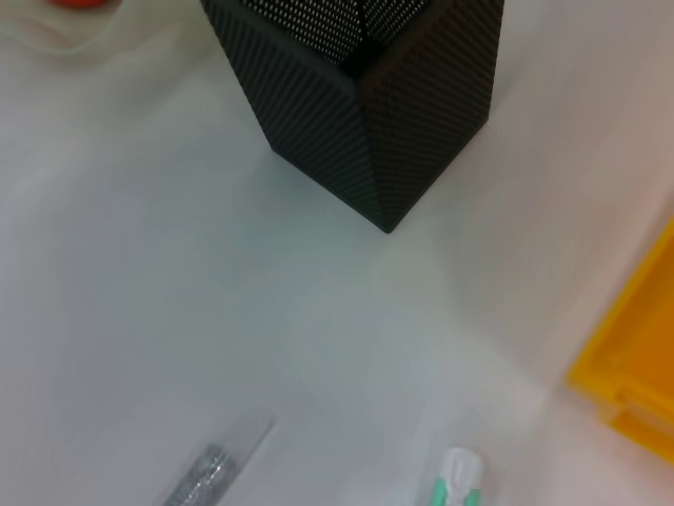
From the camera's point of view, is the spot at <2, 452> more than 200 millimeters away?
yes
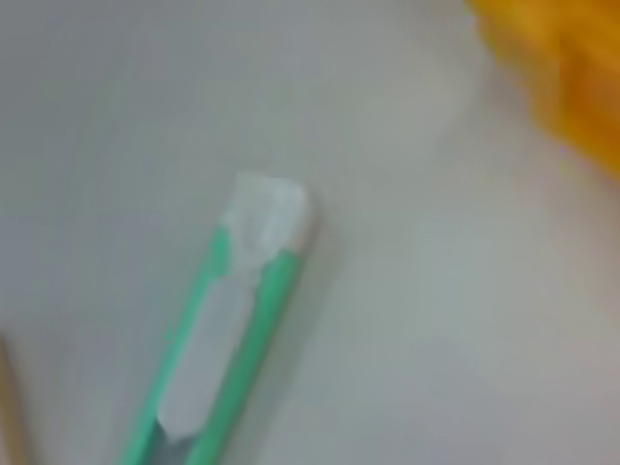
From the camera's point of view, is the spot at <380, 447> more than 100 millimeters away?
yes
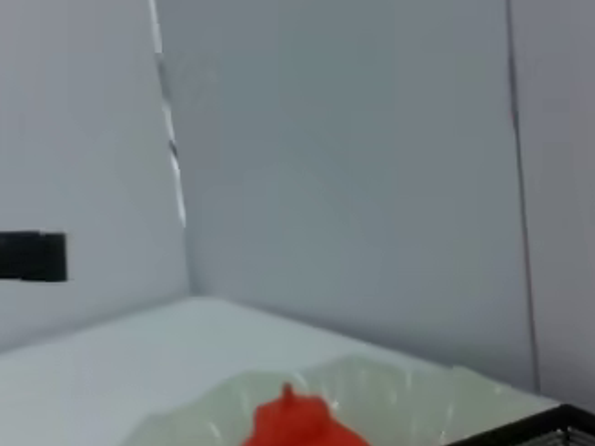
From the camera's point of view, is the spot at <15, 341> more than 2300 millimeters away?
no
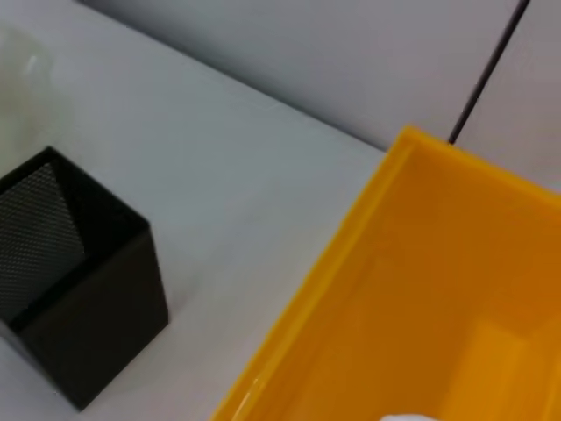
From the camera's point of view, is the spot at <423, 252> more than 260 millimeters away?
yes
